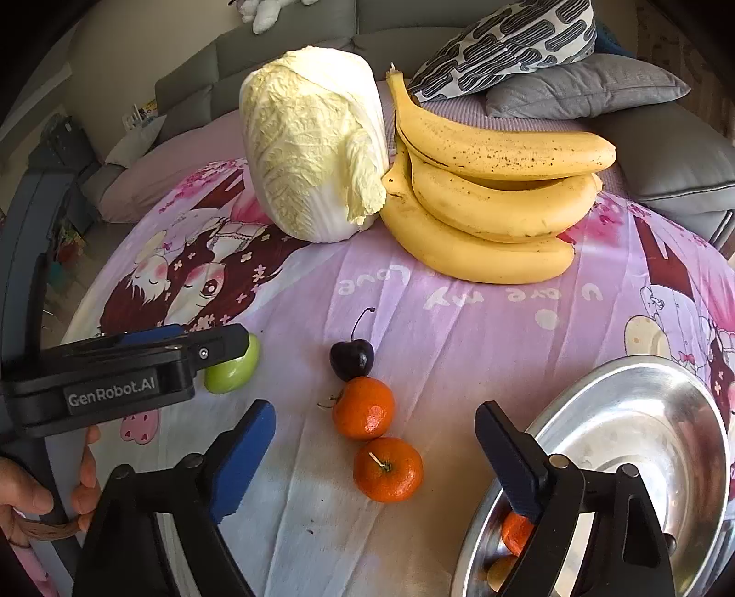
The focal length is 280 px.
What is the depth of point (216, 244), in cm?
27.9
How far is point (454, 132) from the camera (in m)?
0.147
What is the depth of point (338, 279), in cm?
22.0
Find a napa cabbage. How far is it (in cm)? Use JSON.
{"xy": [313, 147], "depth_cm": 14.3}
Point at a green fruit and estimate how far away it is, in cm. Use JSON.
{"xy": [232, 374], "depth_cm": 17.6}
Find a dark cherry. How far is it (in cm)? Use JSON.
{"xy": [352, 358], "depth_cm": 16.7}
